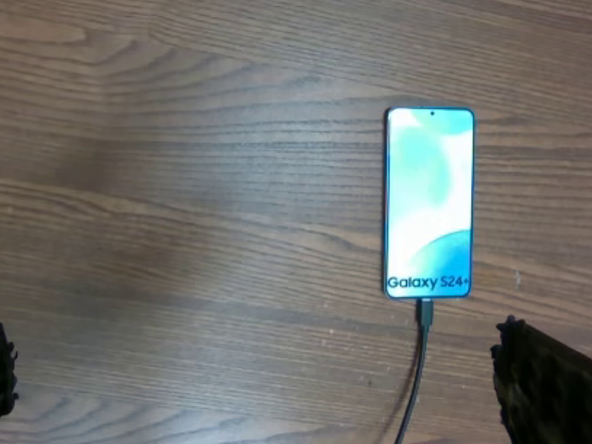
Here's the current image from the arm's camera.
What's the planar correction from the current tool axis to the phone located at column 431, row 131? 6.1in to the right, 2.4in down
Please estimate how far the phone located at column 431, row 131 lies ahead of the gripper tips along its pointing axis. About 11.6in
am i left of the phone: Yes
